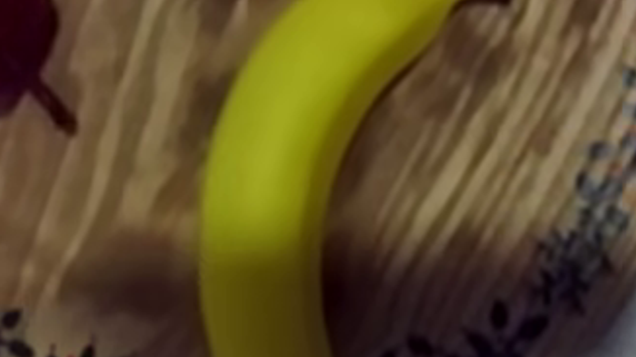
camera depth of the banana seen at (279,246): 19 centimetres
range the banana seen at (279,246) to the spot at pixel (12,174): 10 centimetres
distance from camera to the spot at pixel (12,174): 23 centimetres
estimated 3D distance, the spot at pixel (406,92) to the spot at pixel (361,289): 6 centimetres
